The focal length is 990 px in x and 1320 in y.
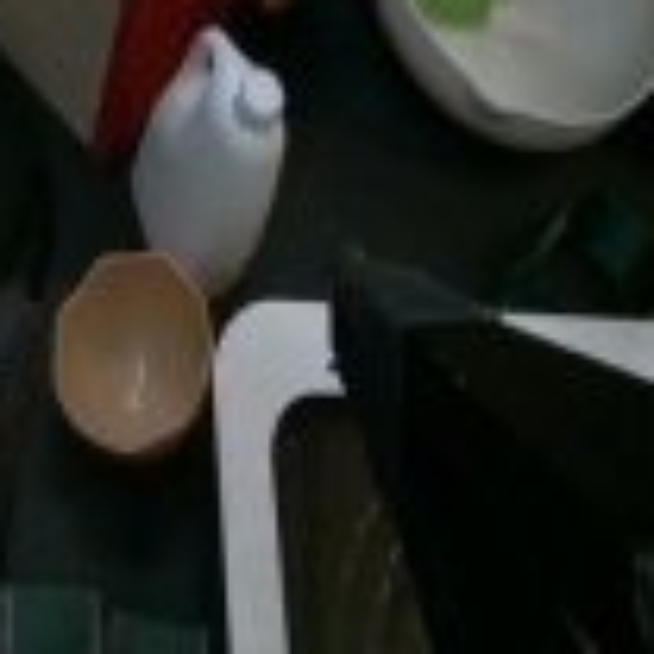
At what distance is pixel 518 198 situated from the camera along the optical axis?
353mm

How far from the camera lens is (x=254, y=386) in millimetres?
265

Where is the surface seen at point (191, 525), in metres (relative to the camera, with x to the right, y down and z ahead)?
(-0.038, 0.040, 0.275)

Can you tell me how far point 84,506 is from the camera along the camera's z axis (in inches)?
10.52

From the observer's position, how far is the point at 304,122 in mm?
333

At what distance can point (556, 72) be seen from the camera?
0.368 m

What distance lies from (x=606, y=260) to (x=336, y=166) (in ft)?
0.287

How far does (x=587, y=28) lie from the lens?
375mm

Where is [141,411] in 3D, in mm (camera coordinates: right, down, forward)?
(-51, 18, 273)

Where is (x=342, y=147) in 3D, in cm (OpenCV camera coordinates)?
(0.5, -4.6, 33.5)

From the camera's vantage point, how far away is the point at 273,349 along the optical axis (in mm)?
269

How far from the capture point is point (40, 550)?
26.0 centimetres

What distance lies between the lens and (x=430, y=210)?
1.112 ft
